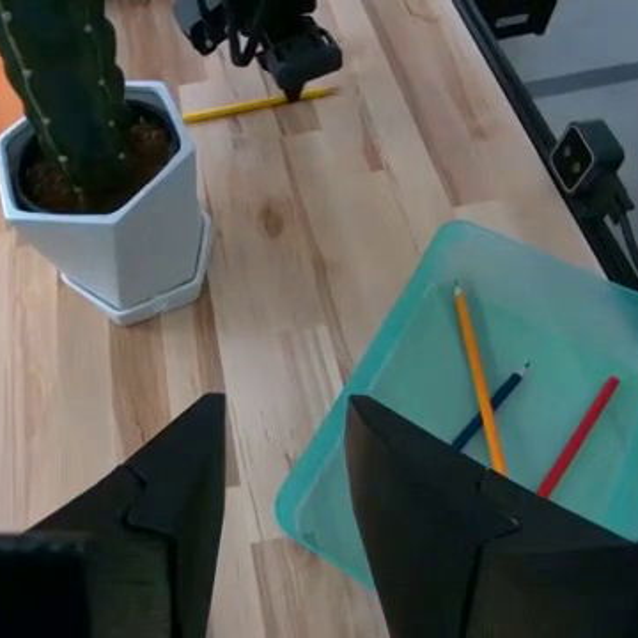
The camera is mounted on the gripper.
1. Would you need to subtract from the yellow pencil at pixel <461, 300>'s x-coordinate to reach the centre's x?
yes
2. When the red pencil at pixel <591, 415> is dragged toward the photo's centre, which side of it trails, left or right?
right
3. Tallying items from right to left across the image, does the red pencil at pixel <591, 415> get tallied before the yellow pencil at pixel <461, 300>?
yes
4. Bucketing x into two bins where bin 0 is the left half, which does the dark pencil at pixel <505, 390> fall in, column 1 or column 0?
column 1
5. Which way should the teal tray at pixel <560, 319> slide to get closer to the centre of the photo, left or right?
left
